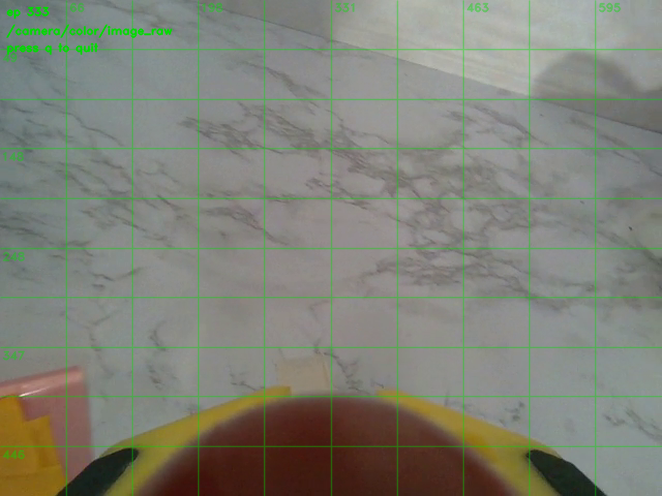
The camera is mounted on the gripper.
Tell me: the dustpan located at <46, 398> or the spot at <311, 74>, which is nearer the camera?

dustpan located at <46, 398>

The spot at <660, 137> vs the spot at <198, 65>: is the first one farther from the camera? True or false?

true

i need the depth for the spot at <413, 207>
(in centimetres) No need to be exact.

34

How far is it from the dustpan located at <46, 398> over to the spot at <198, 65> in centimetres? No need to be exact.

30

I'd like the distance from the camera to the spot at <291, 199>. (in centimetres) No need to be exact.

32

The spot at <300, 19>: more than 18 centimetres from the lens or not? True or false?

true

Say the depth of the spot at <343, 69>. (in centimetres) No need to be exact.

41

